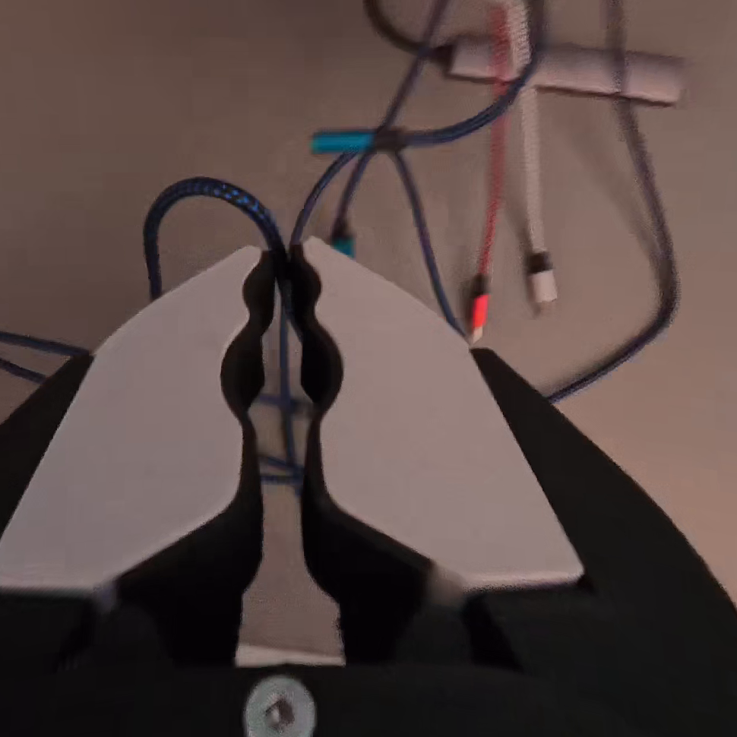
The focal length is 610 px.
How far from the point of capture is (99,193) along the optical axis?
11.00 inches

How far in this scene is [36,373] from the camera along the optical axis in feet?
0.879

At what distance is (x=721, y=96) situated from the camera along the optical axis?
30.2 cm

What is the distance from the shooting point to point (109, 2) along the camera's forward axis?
0.291 m

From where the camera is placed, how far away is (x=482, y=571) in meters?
0.071

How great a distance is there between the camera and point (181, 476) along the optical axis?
7.6cm

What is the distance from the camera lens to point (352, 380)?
9.3 centimetres
